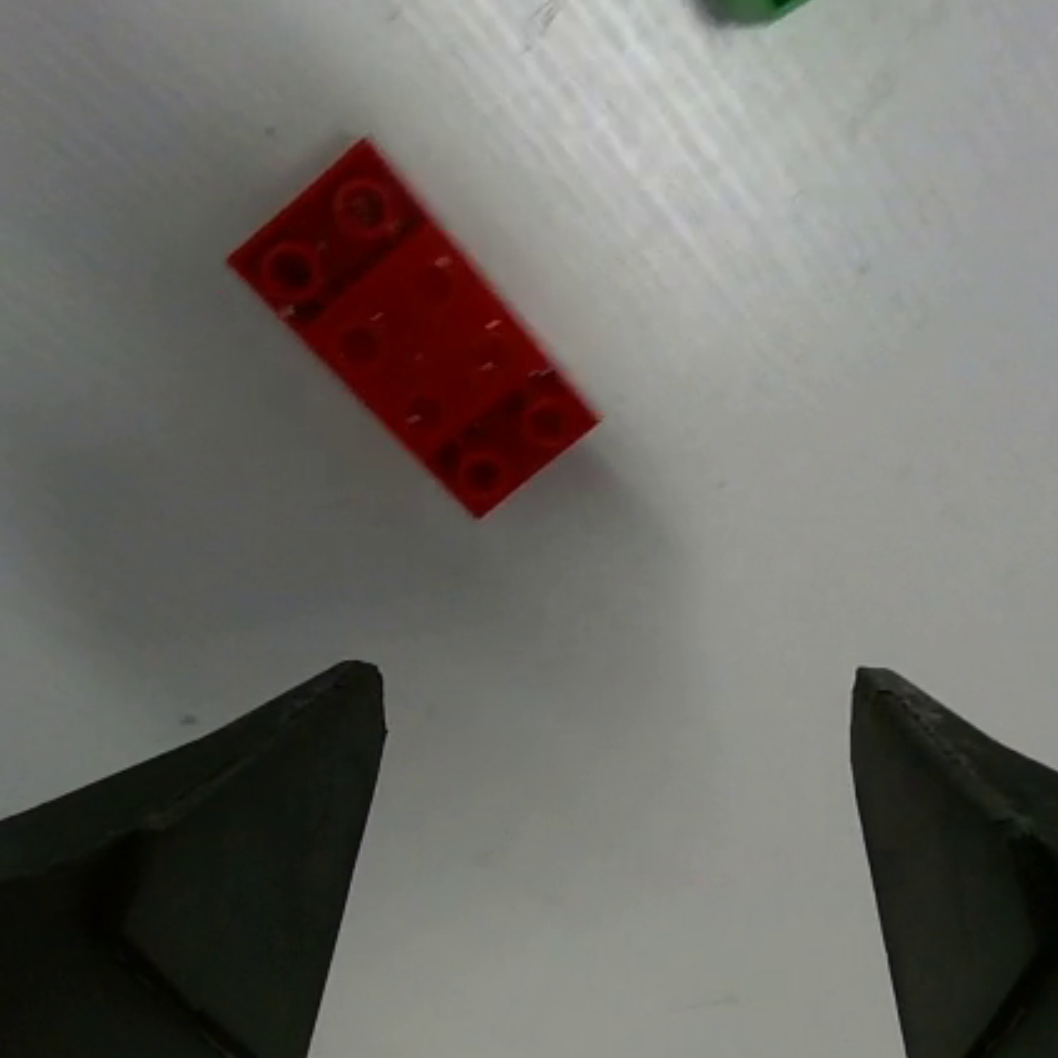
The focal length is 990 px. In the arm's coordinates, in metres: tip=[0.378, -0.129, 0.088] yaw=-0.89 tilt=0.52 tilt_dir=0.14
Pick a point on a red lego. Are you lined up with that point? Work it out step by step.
Red lego: at (356, 268)
Where the gripper would land: (527, 515)
Error right in the picture ≈ -0.029 m
Error up in the picture ≈ 0.056 m
Picture right, in the arm's axes = (cos(yaw), sin(yaw)) = (cos(-0.89), sin(-0.89)) = (0.629, -0.777)
Picture up, in the arm's axes = (-sin(yaw), cos(yaw)) = (0.777, 0.629)
Move = error right × picture right + error up × picture up = -0.029 × (0.629, -0.777) + 0.056 × (0.777, 0.629) = (0.025, 0.058) m
Target = tip + move = (0.378, -0.129) + (0.025, 0.058) = (0.403, -0.071) m
Distance to move = √(0.025² + 0.058²) = 0.063 m
Lined up (within 0.02 m)? 0.063 ≥ 0.02, so no
